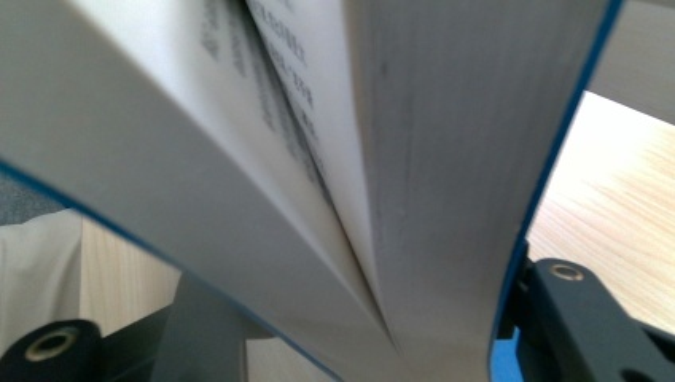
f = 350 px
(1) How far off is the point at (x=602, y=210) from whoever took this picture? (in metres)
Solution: around 0.288 m
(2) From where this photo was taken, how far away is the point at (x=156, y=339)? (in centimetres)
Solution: around 6.1 cm
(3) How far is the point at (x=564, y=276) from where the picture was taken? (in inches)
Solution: around 2.8 in
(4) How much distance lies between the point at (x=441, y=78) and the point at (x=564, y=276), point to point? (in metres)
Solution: around 0.055 m
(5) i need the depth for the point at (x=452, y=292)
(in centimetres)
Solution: around 6.6 cm
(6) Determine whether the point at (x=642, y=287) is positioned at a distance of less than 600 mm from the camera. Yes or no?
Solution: yes
